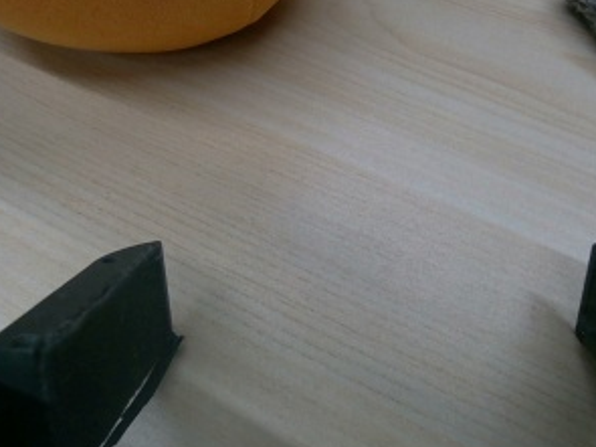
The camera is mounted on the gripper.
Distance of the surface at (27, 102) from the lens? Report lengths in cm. Close to 13.7 centimetres.
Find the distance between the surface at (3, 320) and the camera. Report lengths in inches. I'd say 4.1 inches.
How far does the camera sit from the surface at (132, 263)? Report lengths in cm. It's roughly 7.2 centimetres from the lens.
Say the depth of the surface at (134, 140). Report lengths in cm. Roughly 12.8 centimetres.
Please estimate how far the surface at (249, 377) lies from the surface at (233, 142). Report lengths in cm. About 6.4 centimetres apart.
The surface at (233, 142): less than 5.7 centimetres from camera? No.
